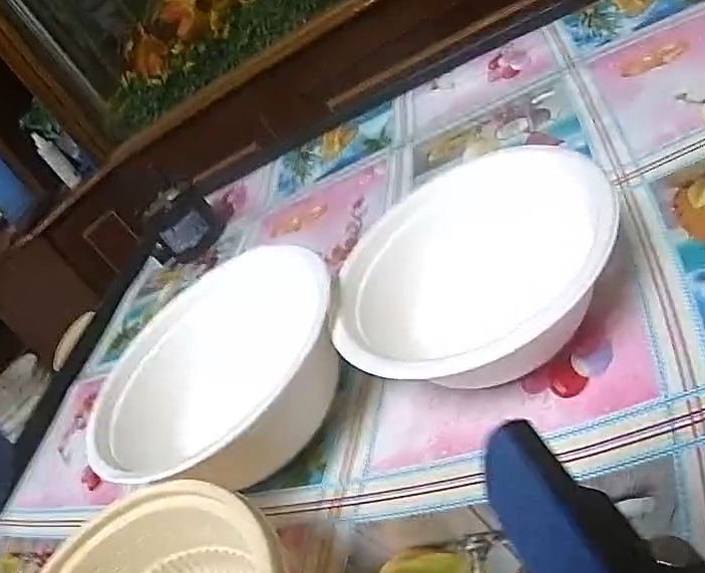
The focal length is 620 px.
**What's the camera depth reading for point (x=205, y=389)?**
33.0 cm

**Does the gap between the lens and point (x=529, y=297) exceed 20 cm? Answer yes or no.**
yes

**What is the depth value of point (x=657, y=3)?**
39.1 cm

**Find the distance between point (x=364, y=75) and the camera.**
118.2 cm

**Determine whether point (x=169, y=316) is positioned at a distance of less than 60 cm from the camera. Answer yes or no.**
yes

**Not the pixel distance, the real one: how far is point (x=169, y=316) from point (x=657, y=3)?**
41.2 cm

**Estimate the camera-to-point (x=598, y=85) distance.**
36.2 cm

